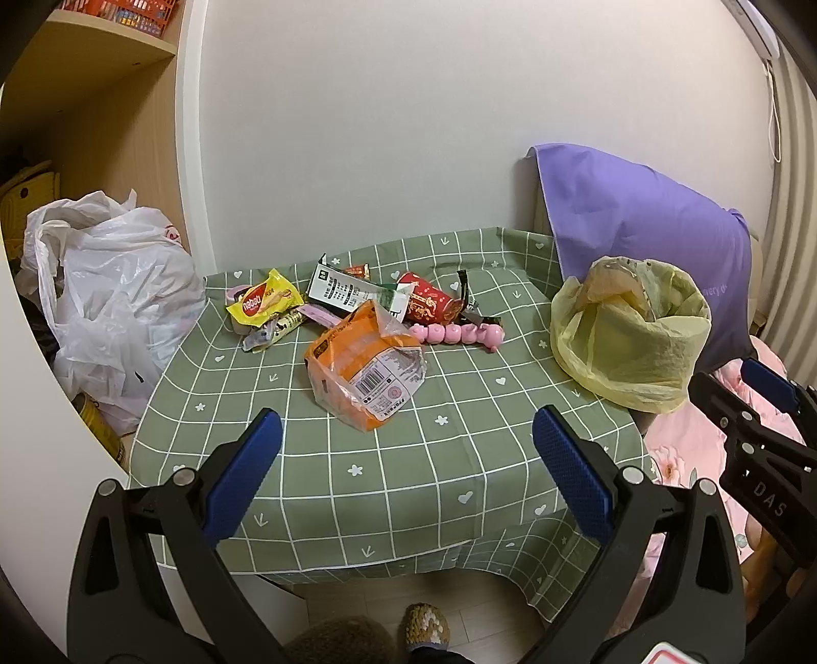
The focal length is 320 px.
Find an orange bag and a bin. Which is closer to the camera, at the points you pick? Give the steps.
Orange bag: at (364, 364), depth ≈ 36.9 cm
Bin: at (631, 332), depth ≈ 31.6 cm
Comparison: 31.6 < 36.9
Closer: bin
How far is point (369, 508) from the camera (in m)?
0.253
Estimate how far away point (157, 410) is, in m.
0.284
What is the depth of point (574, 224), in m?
0.486
